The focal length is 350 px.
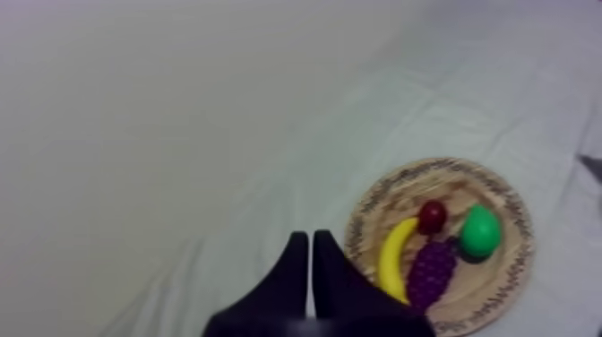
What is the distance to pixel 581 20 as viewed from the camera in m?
0.706

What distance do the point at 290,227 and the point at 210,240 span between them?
17.9 centimetres

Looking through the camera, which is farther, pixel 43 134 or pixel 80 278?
pixel 80 278

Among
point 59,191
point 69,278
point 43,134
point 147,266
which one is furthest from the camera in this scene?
point 147,266

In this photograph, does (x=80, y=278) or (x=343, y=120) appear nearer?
(x=80, y=278)

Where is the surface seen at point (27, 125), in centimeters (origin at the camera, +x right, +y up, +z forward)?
(-41.5, 6.9, 40.1)

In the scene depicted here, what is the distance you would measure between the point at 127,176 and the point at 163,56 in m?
0.218

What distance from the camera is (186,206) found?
0.670m

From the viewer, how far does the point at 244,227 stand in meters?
0.688

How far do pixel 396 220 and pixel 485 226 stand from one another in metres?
0.164

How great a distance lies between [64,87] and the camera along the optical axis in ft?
1.391

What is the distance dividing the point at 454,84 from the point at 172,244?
0.716 metres

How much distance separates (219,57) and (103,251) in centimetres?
42.5

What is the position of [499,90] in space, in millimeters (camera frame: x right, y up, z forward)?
(446, 183, 672)

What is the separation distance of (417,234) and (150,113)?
49.8cm

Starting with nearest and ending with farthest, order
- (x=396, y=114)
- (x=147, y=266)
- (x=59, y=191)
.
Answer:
(x=59, y=191), (x=147, y=266), (x=396, y=114)

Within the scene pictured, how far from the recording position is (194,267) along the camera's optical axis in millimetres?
667

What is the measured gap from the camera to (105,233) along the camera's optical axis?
56.5cm

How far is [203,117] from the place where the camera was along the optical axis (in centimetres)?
61.6

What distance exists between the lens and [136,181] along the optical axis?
1.885 feet

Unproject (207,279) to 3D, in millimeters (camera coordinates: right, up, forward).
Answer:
(-184, -212, 643)

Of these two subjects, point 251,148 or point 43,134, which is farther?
point 251,148

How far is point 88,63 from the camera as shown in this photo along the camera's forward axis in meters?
0.436
